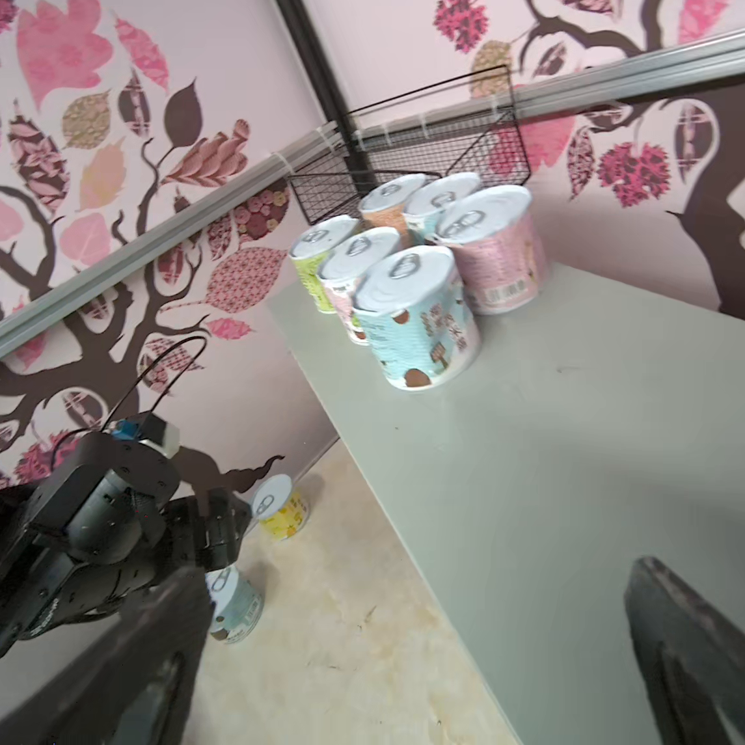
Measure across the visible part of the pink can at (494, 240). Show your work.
Real size ≈ 9.2 cm
Edge pixels: (472, 194), (526, 303)
Size in pixels = sqrt((526 - 472)^2 + (303 - 194)^2) = 122 px
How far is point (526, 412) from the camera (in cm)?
24.3
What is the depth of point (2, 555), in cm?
27.4
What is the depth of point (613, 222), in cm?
58.6
